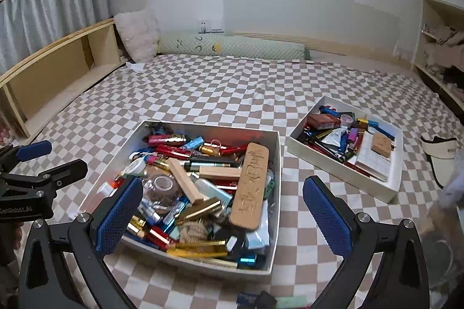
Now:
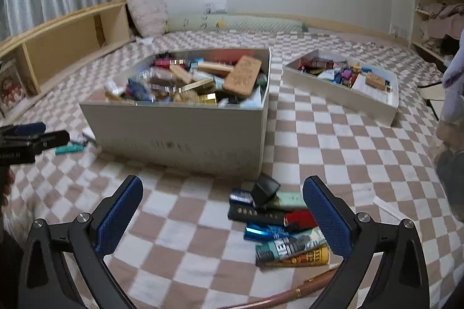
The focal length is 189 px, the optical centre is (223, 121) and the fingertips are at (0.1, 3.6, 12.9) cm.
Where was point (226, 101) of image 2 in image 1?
[234, 240]
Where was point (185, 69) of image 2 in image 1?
[185, 168]
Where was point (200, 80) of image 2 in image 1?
[204, 200]
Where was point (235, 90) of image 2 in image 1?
[244, 226]
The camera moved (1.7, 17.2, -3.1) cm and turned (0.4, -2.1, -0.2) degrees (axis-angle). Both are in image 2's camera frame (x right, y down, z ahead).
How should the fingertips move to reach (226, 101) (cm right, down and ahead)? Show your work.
Same point in image 1: (234, 240)
Lens distortion: too large to triangulate
Depth ≈ 23.1 cm
Right of the camera = (x − centre x) × depth ÷ focal length = (226 − 223) × 23.1 ÷ 189 = 0.4 cm
Down from the camera = (y − centre y) × depth ÷ focal length = (101 − 121) × 23.1 ÷ 189 = -2.4 cm
Offset = (right, down, depth) − fingertips = (0.4, -2.4, 23.1) − (0.1, 3.6, 12.9) = (0.3, -6.0, 10.2) cm
If I closed now, would that point be between the fingertips? no
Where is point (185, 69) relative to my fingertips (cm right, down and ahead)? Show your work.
Same point in image 1: (185, 168)
Lens distortion: small
With the camera's turn undone = (185, 168) rotated by (-0.4, 2.1, 0.2) degrees = (192, 169)
Disparity in y = 169 − 69 = 100 px
Pixels from centre = 169 − 121 = 48 px
Depth = (focal length × move down − pixels from centre × move ahead) ÷ disparity = (189 × 17.2 − 48 × (-3.1)) ÷ 100 = (3250.8 − (-148.8)) ÷ 100 = 3399.6 ÷ 100 = 34.0 cm
Right of the camera ≈ -7.0 cm
Down from the camera ≈ -9.8 cm
Offset = (right, down, depth) − fingertips = (-7.0, -9.8, 34.0) − (0.1, 3.6, 12.9) = (-7.1, -13.4, 21.1) cm
If I closed now, would that point be between the fingertips? no
